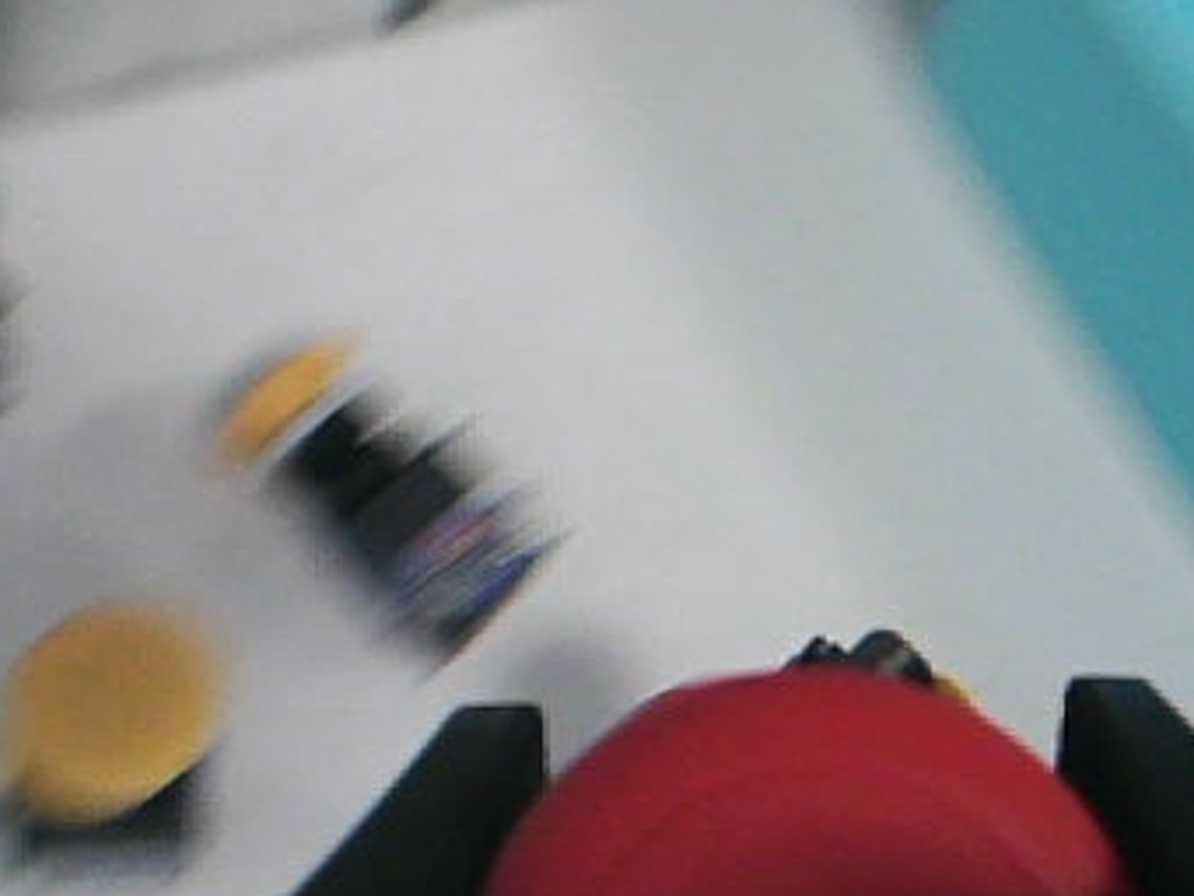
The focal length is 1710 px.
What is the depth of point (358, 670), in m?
0.412
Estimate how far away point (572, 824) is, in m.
0.085
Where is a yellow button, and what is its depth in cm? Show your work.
Position in the image: (113, 701)
Endpoints: (113, 607), (113, 813)
Apparent span = 813 - 607 = 206 px
True span ≈ 3.8 cm
Depth = focal length · true span / apparent span = 1710 · 3.8 / 206 = 31.5 cm
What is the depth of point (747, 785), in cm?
8.5
